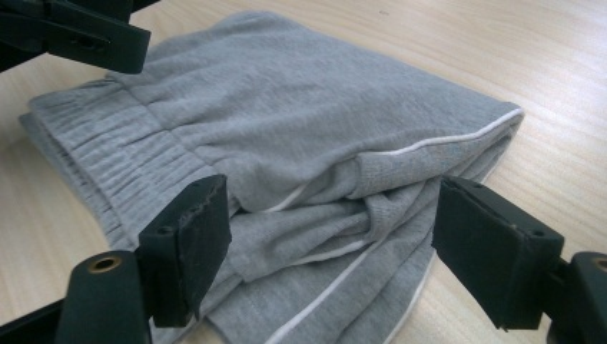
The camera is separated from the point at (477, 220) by 3.0 inches.
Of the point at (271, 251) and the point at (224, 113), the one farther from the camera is the point at (224, 113).
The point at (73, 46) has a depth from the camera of 5.5 inches.
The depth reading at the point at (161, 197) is 4.9 inches.
